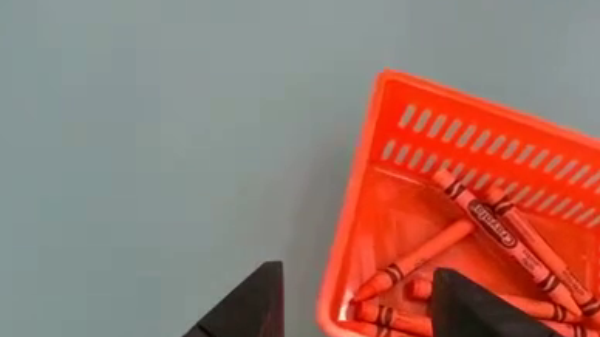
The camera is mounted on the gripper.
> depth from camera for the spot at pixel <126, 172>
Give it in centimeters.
23.0
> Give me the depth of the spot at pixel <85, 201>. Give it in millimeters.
220
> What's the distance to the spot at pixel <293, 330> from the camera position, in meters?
0.208
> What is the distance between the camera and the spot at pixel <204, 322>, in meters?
0.078
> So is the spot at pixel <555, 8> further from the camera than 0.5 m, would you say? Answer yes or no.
No.
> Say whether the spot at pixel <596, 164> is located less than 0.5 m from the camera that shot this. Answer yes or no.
Yes.
